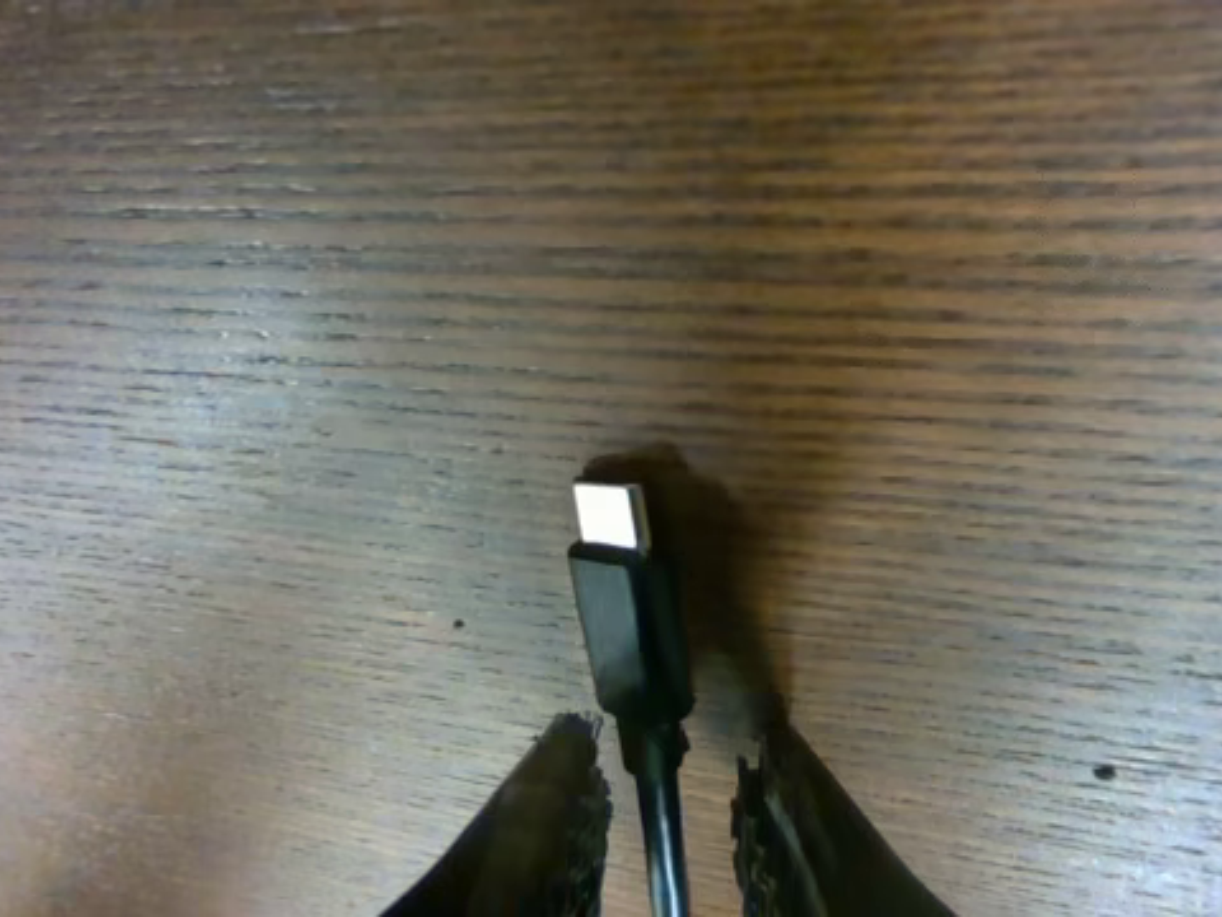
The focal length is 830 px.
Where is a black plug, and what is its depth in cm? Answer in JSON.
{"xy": [622, 574], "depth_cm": 7.9}
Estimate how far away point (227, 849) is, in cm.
15.3
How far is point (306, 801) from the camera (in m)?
0.134
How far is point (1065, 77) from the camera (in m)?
0.054
